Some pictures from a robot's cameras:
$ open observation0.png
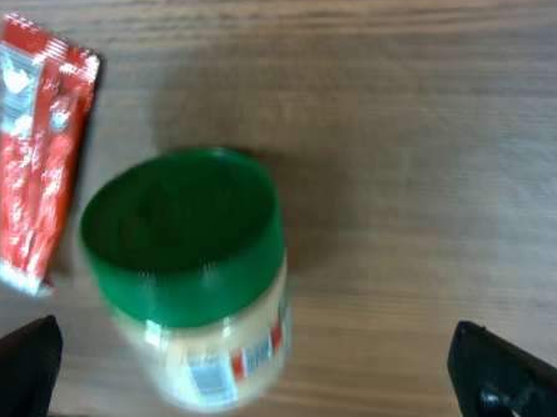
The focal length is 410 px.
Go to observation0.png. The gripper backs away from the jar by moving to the right.
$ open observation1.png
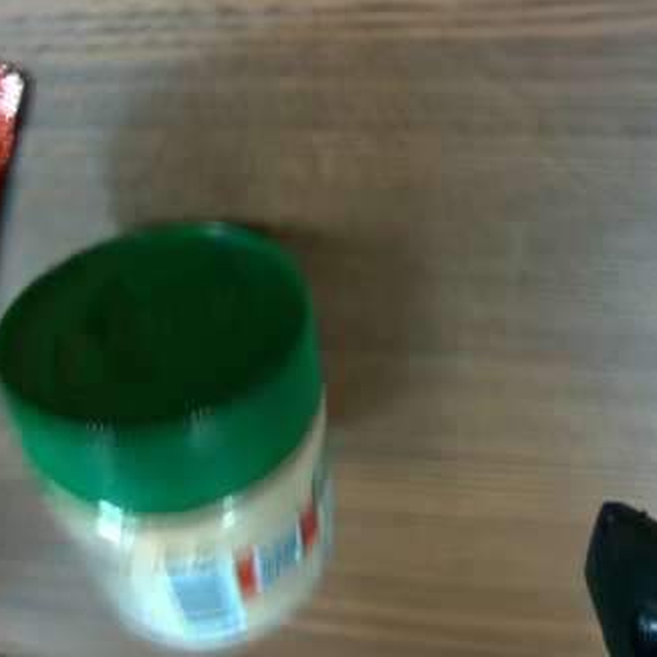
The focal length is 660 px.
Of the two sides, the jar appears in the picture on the left.
